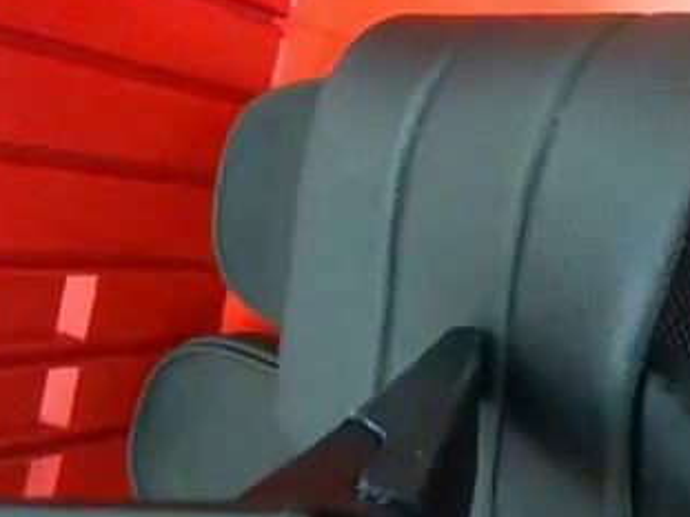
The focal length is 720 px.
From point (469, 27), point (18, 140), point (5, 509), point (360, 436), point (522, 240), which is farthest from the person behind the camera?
point (18, 140)

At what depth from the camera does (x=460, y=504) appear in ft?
0.257

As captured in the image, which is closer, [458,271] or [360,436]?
[360,436]

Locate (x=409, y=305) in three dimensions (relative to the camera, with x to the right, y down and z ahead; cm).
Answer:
(1.0, 0.7, 11.3)

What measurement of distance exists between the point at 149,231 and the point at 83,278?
2.6cm

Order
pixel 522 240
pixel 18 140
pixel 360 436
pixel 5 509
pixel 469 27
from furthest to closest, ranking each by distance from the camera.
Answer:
pixel 18 140 → pixel 469 27 → pixel 522 240 → pixel 360 436 → pixel 5 509

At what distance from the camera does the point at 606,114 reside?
9.0cm

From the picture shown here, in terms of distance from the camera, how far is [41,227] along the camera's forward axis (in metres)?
0.238

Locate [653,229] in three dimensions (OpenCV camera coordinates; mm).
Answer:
(37, -3, 82)

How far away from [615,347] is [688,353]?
24 millimetres

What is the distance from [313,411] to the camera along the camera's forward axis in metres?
0.133

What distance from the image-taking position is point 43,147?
0.231m

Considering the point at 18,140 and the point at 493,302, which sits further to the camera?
the point at 18,140

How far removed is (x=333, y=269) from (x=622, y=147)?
2.20 inches

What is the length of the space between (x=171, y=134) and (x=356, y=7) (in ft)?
0.253

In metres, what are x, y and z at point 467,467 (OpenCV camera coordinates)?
(0.014, 0.024, 0.082)

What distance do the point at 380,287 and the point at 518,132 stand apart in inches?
1.37

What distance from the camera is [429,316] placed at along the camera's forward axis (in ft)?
0.361

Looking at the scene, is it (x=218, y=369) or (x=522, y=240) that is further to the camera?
(x=218, y=369)

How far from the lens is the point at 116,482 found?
0.281 metres

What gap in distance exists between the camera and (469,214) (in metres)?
0.104

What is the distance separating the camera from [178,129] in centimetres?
25.7

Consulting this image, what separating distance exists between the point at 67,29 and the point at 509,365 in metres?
0.184
